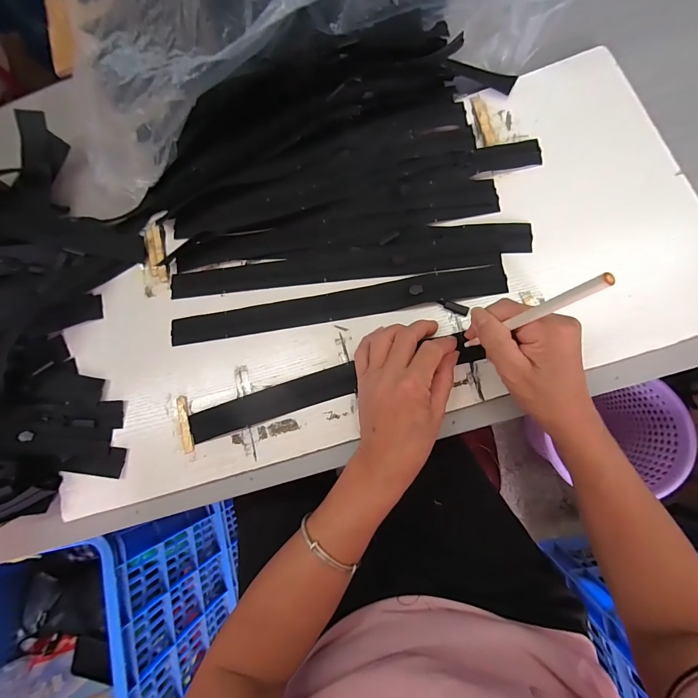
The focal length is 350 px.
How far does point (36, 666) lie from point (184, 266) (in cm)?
79.4

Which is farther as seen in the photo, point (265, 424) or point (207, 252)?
point (207, 252)

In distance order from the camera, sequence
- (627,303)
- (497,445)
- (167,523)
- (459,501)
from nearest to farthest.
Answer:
(627,303) → (459,501) → (167,523) → (497,445)

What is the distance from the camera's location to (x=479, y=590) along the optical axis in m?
0.438

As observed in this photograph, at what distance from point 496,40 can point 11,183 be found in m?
0.581

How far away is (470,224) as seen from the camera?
358 millimetres

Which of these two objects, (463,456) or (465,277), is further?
(463,456)

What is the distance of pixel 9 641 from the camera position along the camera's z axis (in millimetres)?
661

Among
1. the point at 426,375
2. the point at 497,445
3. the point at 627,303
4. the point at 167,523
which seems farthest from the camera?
the point at 497,445

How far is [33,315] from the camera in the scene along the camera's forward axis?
37.4cm

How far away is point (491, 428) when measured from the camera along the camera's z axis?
0.988 meters

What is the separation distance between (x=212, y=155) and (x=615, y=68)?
1.409 ft

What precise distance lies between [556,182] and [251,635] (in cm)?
49.3

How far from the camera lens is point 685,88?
13.84 inches

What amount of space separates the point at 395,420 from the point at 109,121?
0.448 m

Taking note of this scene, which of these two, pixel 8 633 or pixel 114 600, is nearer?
pixel 114 600

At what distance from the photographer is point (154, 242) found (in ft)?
1.333

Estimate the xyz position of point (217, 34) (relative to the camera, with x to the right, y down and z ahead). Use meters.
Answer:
(-0.121, -0.291, 0.325)

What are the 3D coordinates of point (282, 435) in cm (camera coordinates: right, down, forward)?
(-6.7, 8.7, 35.4)

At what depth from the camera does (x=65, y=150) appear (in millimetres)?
437

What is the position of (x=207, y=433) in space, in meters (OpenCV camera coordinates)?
(-0.146, 0.087, 0.364)

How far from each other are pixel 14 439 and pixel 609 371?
59.2 cm

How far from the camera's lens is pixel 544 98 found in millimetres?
370
